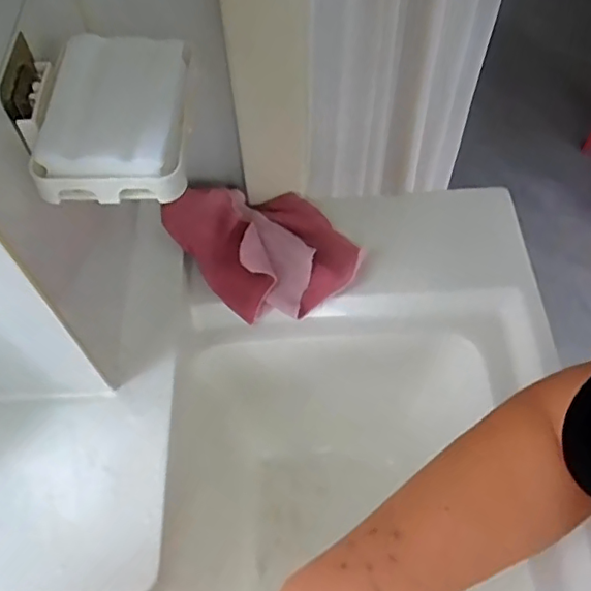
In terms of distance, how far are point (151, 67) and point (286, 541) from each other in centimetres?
51.7

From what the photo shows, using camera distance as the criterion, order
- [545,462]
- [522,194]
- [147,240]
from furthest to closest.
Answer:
[522,194] > [147,240] > [545,462]

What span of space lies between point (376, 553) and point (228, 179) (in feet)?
1.237

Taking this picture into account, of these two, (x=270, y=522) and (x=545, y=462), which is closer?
(x=545, y=462)

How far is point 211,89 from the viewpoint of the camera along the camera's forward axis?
1.633 feet

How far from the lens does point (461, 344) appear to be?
56.0 cm

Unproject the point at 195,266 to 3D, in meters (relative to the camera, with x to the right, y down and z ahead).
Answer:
(-0.094, -0.028, 0.565)

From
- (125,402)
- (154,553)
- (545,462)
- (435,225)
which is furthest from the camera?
(435,225)

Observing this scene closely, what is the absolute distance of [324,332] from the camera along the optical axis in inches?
22.24

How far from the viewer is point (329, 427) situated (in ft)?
2.123

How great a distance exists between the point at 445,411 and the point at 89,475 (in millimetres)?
339

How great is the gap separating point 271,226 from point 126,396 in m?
0.208

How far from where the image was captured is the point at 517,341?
54.9 cm

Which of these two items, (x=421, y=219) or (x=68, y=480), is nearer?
(x=68, y=480)

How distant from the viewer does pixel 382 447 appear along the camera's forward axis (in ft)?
2.132

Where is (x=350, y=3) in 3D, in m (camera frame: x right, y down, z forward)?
(0.069, -0.365, 0.753)

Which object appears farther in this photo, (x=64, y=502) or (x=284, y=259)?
(x=284, y=259)

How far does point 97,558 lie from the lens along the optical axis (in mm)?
430

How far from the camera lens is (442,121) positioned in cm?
87.6

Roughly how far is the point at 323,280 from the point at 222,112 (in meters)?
0.174

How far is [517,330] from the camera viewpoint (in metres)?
0.553

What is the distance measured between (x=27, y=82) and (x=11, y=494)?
0.990ft

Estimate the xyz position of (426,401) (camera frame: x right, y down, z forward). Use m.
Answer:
(0.131, 0.106, 0.604)
